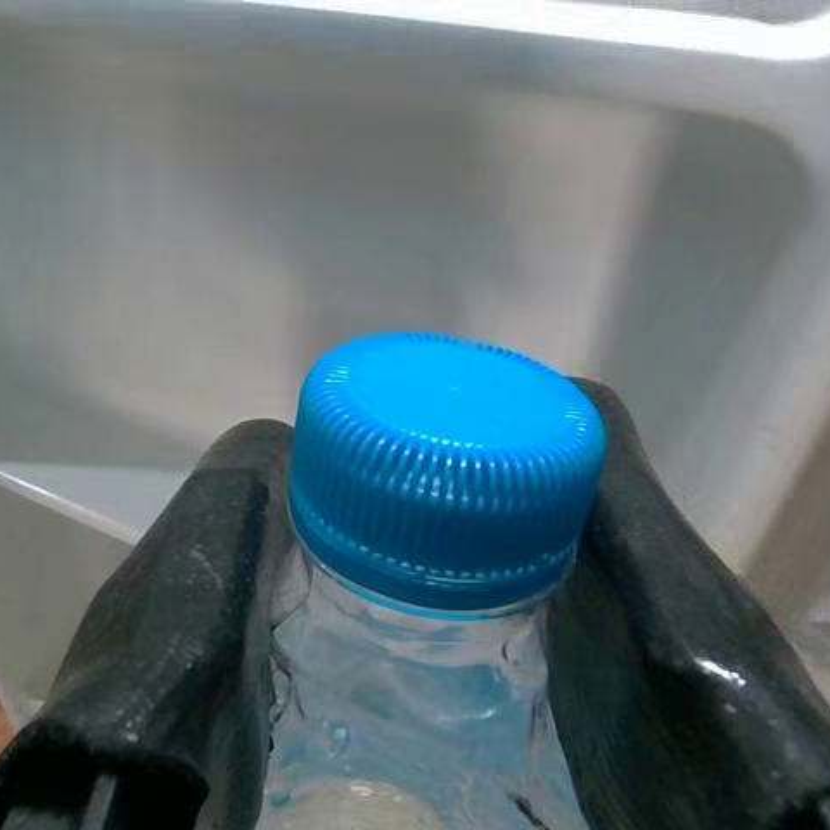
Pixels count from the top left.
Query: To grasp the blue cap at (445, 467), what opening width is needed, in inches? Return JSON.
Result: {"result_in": 1.1}
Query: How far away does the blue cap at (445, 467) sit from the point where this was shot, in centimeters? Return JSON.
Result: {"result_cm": 6.0}
